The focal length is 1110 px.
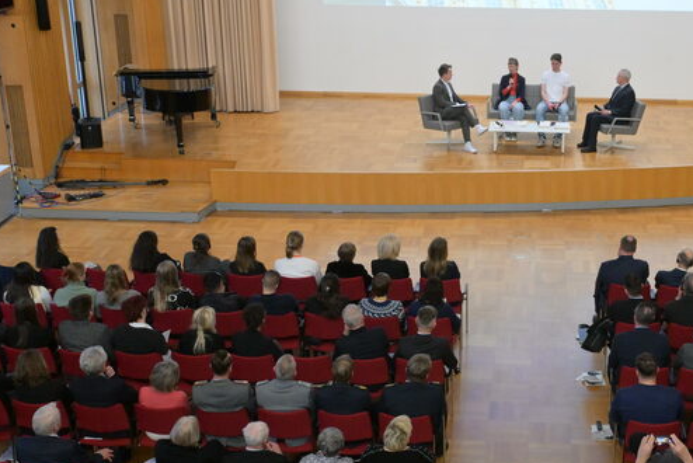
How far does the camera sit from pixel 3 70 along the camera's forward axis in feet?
50.3

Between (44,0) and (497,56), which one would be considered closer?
(44,0)

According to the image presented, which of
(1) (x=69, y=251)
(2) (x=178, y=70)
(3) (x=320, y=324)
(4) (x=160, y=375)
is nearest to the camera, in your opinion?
(4) (x=160, y=375)

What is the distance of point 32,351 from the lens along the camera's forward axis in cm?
789

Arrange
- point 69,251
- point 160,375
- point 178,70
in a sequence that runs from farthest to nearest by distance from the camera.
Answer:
point 178,70, point 69,251, point 160,375

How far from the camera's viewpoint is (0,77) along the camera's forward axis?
1539cm

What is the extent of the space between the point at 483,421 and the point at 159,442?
2.86 metres

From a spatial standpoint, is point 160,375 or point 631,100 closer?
point 160,375

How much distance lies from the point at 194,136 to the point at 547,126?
5.29 meters

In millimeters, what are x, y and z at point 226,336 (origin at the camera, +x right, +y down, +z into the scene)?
(-936, 836, 9036)

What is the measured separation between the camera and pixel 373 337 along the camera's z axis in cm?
829

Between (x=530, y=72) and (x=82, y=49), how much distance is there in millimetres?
7064

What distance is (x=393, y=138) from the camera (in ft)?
52.9

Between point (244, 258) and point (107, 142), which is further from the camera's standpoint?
point (107, 142)

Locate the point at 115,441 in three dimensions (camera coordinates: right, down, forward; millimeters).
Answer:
(-1588, 1469, 8002)

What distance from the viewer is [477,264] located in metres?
12.5

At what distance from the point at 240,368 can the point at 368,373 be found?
0.94 m

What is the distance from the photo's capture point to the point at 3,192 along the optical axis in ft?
48.4

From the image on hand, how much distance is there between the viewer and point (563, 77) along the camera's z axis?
49.8ft

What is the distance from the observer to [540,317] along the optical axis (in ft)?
35.8

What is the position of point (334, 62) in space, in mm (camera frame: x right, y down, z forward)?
(-165, -2805, 18678)

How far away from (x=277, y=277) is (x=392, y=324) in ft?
3.32

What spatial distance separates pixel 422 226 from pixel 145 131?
530cm
